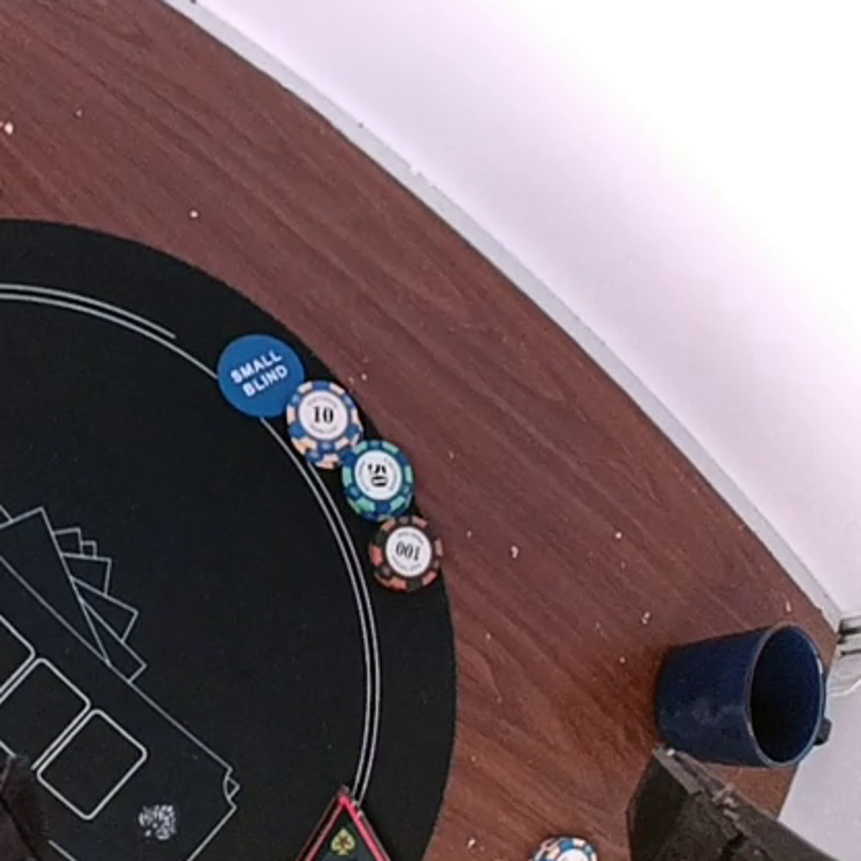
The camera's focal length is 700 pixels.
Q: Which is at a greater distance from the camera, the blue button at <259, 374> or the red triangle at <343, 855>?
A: The blue button.
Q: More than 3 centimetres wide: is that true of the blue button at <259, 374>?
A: Yep.
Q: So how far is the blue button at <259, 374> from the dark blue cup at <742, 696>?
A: 32.9 centimetres.
